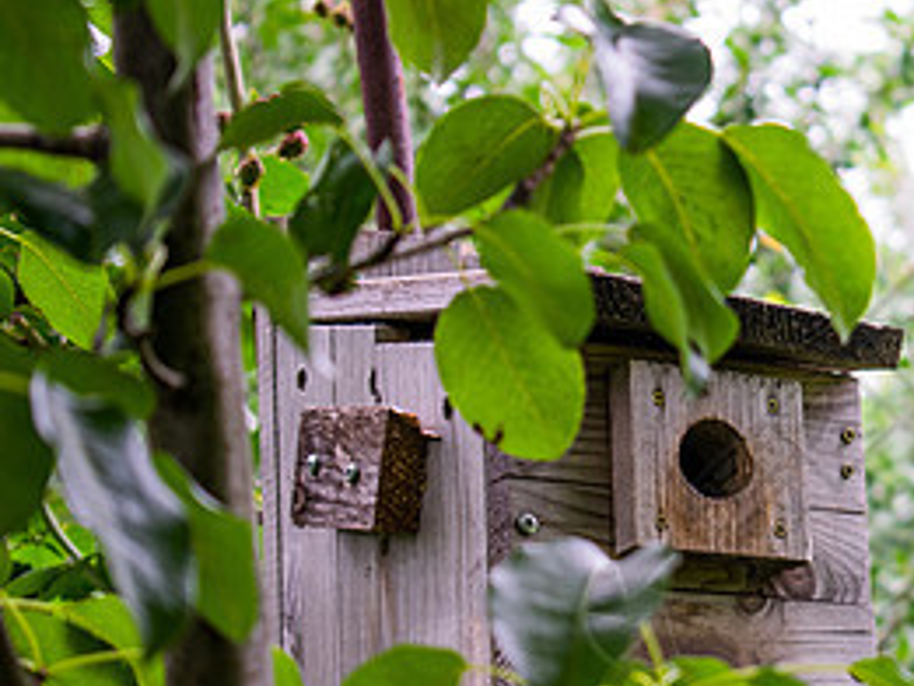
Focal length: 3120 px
the green leaf at column 120, row 505 depth estimate = 2.7 ft
the wooden plank at column 635, row 327 major axis length = 0.9 ft
est. distance the wooden birdhouse at column 621, row 484 to the green leaf at column 120, row 505 = 2.1 ft
depth to the birdhouse side panel at column 376, row 568 = 4.8 ft
